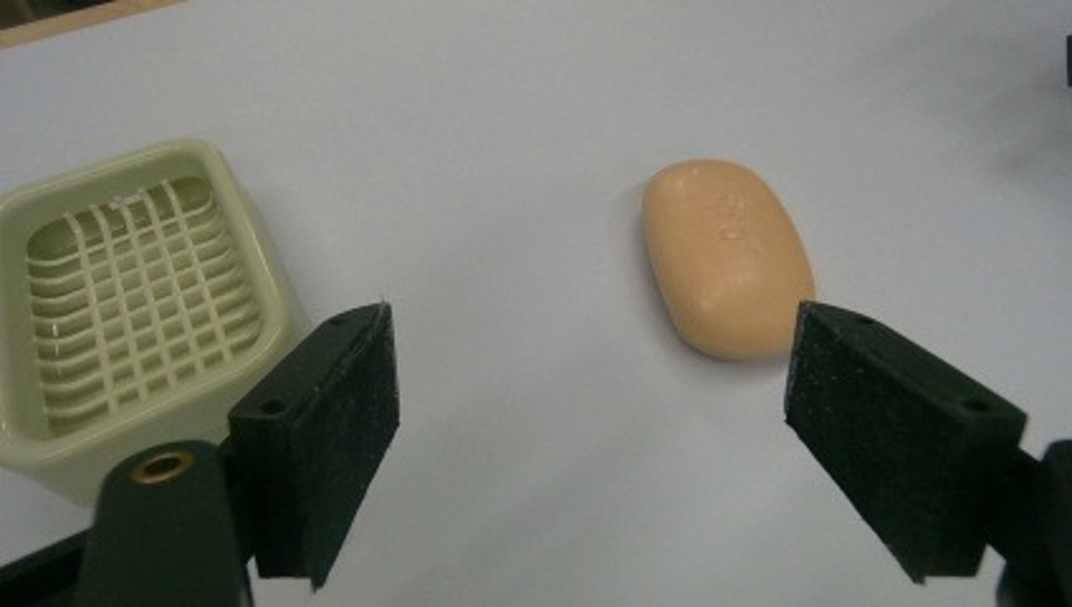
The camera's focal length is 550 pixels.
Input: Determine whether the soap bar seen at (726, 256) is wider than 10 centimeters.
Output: No.
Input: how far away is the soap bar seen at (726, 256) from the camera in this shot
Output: 194 millimeters.
